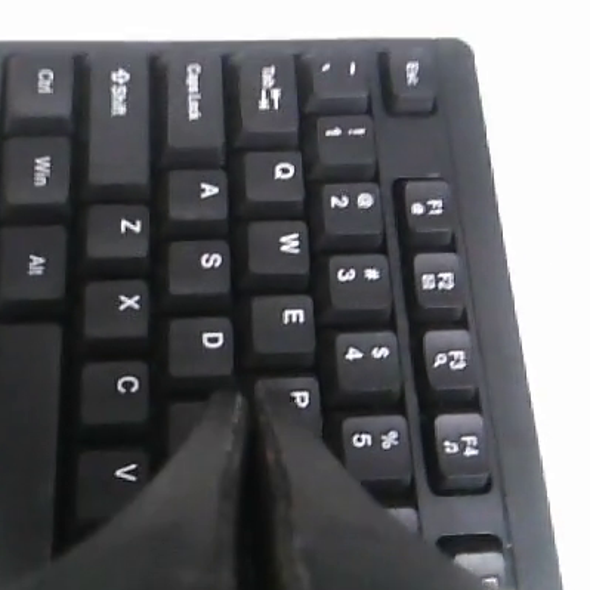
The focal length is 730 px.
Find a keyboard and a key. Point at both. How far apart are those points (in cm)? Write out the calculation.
Keyboard: at (164, 225), depth ≈ 17.5 cm
Key: at (119, 77), depth ≈ 18.7 cm
Offset across the image ≈ 4.1 cm
Depth offset = 18.7 − 17.5 = 1.2 cm
Distance = √(offset across the image² + depth offset²) = √(4.1² + 1.2²) = 4.3 cm
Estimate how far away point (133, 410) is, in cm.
15.9
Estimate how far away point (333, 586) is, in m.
0.06
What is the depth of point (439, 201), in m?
0.18
